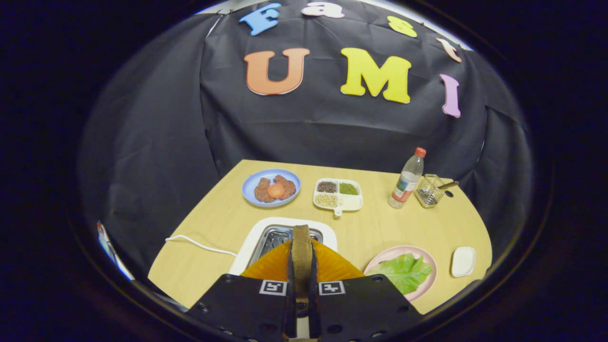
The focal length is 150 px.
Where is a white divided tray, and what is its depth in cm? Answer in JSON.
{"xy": [354, 203], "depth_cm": 45.4}
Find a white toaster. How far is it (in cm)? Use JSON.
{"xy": [251, 240], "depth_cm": 18.2}
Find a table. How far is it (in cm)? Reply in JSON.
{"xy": [365, 232], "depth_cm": 36.3}
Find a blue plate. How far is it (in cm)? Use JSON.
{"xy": [249, 187], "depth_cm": 50.0}
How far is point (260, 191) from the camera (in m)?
0.485
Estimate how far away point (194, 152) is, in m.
0.564
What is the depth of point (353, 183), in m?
0.553
